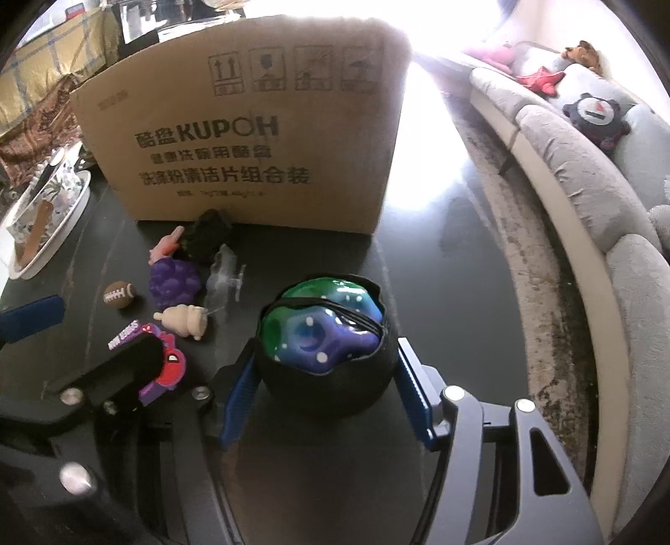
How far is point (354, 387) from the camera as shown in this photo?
8.2 centimetres

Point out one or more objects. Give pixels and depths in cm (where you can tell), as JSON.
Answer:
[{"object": "grey sofa", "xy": [586, 168]}, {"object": "black pouch", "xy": [327, 386], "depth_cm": 8.0}]

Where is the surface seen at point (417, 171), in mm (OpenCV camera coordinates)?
(94, -107, 245)

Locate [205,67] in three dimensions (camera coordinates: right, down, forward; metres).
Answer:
(-0.061, -0.103, 0.087)

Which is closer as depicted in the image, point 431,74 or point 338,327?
point 338,327

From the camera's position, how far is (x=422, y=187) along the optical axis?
0.230m

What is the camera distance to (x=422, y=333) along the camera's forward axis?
0.152 meters

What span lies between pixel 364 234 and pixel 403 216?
0.135 ft

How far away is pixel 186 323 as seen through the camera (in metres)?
0.136

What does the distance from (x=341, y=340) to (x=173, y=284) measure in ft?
0.396

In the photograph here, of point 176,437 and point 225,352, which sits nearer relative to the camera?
point 176,437

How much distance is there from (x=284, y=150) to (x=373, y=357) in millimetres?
118

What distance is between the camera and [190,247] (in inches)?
6.46

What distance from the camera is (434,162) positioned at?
259 millimetres

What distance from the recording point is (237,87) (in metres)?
0.099

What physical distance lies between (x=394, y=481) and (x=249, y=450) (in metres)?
0.081

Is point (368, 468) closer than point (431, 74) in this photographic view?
Yes

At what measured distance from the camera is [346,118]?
0.113 m
